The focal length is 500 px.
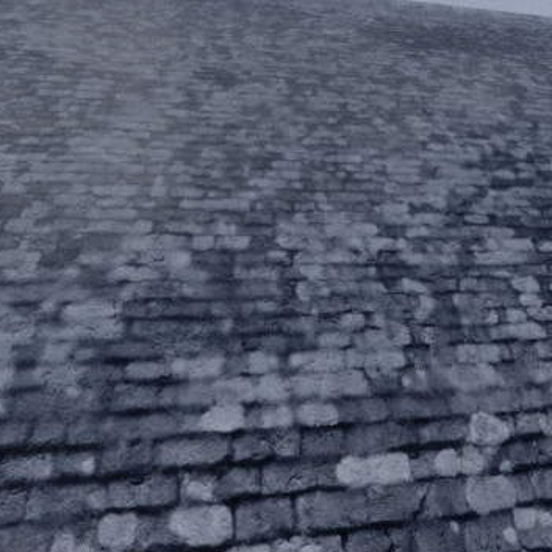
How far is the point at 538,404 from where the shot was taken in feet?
12.5

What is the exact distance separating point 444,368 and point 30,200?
3978 mm

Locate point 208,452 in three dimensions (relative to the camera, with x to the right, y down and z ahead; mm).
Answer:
(-443, 1229, 3519)

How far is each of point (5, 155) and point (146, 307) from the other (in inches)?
93.1

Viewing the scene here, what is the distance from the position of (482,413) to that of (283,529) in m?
1.77

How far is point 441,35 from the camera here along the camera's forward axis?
804 centimetres

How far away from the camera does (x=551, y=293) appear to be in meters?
4.57

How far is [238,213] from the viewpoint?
5005 mm

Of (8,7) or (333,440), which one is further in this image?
(8,7)

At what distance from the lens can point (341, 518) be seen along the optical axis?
3.25 metres

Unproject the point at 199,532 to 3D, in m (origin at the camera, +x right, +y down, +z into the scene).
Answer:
(-0.46, 1.62, 3.20)

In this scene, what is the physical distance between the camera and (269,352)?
159 inches

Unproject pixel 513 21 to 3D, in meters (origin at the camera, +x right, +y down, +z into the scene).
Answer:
(4.26, -4.55, 8.60)

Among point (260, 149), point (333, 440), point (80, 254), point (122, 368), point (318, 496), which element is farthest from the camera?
point (260, 149)

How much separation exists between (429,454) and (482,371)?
36.2 inches

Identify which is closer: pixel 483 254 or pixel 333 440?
pixel 333 440

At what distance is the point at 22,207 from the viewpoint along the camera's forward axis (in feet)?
16.0

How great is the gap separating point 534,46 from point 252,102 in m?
5.23

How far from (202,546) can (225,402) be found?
969mm

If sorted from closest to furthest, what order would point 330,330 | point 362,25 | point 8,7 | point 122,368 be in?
point 122,368 < point 330,330 < point 8,7 < point 362,25

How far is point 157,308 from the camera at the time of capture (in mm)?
4259

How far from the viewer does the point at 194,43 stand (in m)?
7.23

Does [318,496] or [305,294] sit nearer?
[318,496]
